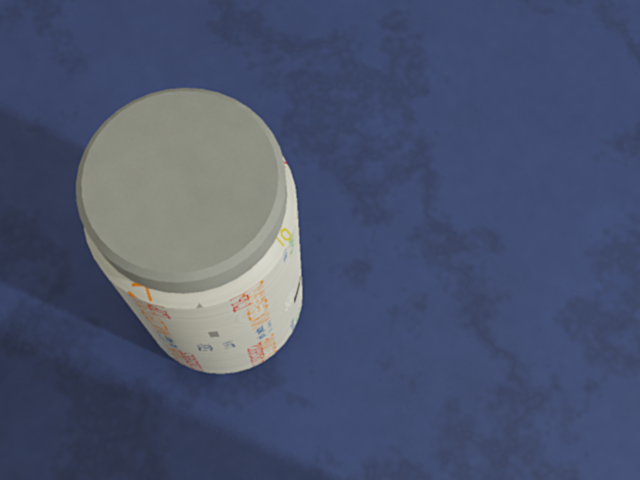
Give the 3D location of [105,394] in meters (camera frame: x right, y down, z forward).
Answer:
(-0.082, 0.059, 0.353)

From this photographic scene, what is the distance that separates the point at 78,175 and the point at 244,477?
0.479 feet

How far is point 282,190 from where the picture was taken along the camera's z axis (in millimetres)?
248

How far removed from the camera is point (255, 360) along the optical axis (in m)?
0.34

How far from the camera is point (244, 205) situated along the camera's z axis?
246mm

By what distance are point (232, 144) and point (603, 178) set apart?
193mm

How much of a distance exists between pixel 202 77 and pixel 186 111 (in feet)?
0.48

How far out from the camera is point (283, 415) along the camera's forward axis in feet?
1.15

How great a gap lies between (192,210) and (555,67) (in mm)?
216

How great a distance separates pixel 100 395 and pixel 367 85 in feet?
0.56

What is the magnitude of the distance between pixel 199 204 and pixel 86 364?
13.8cm

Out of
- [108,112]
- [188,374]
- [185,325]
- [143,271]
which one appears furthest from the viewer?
[108,112]

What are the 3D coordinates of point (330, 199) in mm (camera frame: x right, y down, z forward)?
(4, -17, 379)

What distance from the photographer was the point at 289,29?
40.5 cm

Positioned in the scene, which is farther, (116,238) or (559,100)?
(559,100)

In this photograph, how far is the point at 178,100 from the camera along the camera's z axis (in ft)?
0.84

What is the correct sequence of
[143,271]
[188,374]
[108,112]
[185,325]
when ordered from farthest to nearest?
[108,112] > [188,374] > [185,325] > [143,271]

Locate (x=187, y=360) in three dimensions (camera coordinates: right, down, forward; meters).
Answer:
(-0.048, 0.044, 0.334)

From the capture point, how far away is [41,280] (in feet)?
1.21

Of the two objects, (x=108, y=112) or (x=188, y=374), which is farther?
(x=108, y=112)

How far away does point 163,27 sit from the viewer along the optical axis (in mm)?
405

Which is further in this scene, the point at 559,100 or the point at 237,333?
the point at 559,100

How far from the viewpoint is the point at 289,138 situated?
388mm
